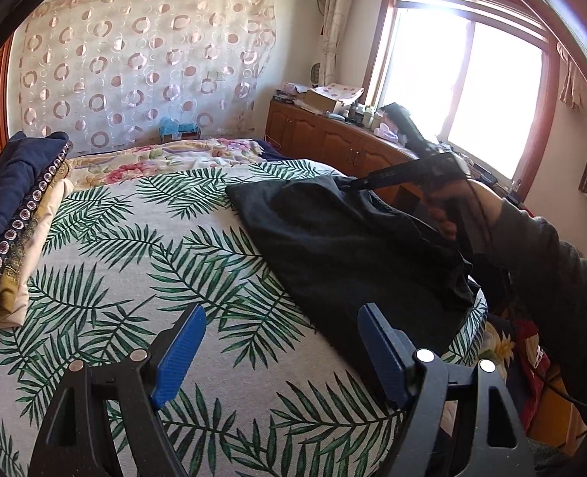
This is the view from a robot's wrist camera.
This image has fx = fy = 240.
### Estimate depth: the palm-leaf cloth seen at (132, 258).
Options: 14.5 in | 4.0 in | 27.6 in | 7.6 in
7.6 in

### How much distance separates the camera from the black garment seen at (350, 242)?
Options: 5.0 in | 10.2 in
10.2 in

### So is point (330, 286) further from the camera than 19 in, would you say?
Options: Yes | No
No

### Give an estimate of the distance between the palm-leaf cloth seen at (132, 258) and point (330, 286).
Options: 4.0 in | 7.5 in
7.5 in

